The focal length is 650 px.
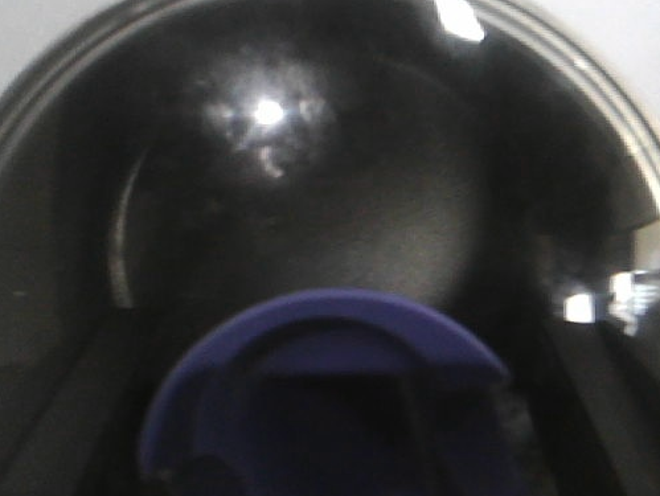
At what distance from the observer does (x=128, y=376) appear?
0.09 meters

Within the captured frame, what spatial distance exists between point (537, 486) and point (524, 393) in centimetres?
1.3

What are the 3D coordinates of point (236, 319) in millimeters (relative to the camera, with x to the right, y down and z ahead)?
(-13, 10, 95)

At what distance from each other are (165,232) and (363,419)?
0.14m

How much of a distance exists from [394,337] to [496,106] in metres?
0.13

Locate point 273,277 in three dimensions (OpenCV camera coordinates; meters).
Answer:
(-0.019, 0.010, 0.224)

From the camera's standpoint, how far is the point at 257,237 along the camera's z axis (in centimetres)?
22.1

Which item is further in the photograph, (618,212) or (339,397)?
(618,212)

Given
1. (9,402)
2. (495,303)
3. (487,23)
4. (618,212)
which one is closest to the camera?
(9,402)

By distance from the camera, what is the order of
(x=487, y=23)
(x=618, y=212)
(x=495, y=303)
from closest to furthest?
(x=487, y=23) < (x=618, y=212) < (x=495, y=303)

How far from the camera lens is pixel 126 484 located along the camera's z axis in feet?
0.28

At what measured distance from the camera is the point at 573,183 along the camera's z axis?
197 millimetres

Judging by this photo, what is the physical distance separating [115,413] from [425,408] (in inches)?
1.69

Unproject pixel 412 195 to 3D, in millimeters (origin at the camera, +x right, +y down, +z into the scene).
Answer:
(28, -18, 220)

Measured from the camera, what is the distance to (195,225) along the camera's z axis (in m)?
0.22

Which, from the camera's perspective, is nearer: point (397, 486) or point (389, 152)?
point (397, 486)

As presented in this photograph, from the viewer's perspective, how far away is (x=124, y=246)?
0.22m

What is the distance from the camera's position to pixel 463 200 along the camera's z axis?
22.0cm

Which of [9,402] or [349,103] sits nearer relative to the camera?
[9,402]

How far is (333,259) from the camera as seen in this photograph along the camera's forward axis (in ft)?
0.73

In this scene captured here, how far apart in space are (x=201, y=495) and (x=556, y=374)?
0.176 feet

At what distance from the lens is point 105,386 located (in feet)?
0.29
